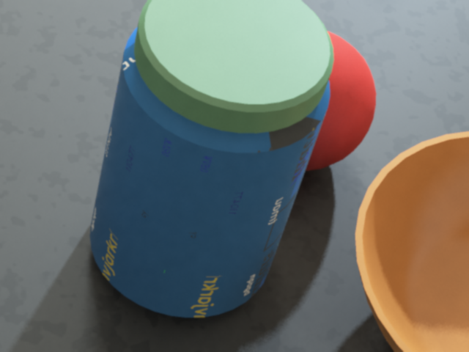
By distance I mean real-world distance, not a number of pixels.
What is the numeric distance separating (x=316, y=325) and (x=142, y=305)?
0.249 feet

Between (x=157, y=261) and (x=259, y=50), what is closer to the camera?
(x=259, y=50)

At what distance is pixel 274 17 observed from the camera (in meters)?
0.509

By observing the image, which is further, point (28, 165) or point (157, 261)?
point (28, 165)

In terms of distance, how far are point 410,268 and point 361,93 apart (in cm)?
8.0

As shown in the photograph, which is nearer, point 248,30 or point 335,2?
point 248,30

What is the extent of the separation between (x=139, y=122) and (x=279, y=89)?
0.054 metres

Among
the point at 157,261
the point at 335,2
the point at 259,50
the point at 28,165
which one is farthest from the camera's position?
the point at 335,2

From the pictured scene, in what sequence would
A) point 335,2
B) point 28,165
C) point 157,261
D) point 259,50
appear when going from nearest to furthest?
point 259,50 → point 157,261 → point 28,165 → point 335,2

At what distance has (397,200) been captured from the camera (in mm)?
596

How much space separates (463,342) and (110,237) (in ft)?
0.524

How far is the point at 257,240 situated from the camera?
538 mm

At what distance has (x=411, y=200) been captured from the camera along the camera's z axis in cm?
60.4

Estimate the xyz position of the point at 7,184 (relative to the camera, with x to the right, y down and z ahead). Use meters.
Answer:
(-0.100, 0.004, 0.599)

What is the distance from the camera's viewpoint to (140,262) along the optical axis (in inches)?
21.47

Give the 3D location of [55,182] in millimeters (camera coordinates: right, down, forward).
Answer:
(-79, 3, 606)

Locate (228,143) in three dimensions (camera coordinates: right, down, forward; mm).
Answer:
(-2, -12, 488)

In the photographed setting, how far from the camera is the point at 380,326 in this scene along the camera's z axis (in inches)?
21.17

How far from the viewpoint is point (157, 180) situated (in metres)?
0.509

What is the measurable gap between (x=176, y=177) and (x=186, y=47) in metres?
0.048

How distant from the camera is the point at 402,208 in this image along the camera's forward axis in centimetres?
60.0

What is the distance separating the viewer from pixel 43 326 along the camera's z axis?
55.5 cm

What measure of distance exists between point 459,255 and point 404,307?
0.046 metres
